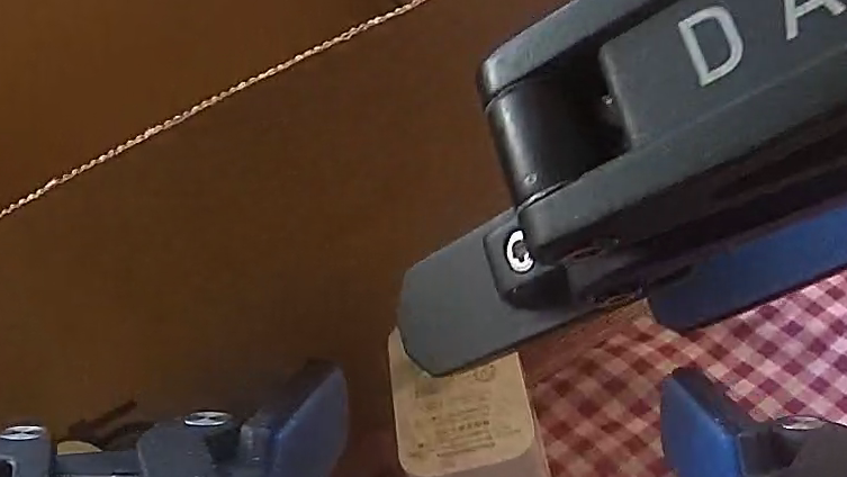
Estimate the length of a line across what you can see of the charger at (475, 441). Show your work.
Real span ≈ 2.7 cm
Opposite edges: (399, 463), (536, 425)
Span in the image = √((536 − 399)² + (463 − 425)²) = 142 px
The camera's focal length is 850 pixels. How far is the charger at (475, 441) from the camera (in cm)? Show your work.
Distance = focal length × real span ÷ span in the image = 850 × 2.7 ÷ 142 = 16.2 cm
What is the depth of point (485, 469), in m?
0.153
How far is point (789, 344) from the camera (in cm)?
21.1
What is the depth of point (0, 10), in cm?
28.7
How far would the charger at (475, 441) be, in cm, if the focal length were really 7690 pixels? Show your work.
Distance = focal length × real span ÷ span in the image = 7690 × 2.7 ÷ 142 = 146.2 cm
